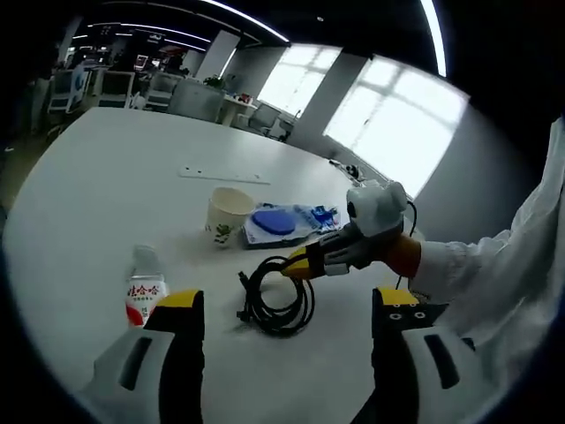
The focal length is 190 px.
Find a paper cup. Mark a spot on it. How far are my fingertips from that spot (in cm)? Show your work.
Where the fingertips would meet: at (284, 281), depth ≈ 12.4 cm
Paper cup: at (232, 199), depth ≈ 29.2 cm
Forward = object depth − fingertip depth = 29.2 − 12.4 = 16.8 cm
Right of the fingertips ≈ -8.8 cm
Down from the fingertips ≈ -6.8 cm
Distance = √(forward² + right² + down²) = √(16.8² + (-8.8)² + (-6.8)²) = 20.1 cm
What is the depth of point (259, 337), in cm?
19.5
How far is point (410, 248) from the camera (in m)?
0.217
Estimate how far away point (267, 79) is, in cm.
376.5
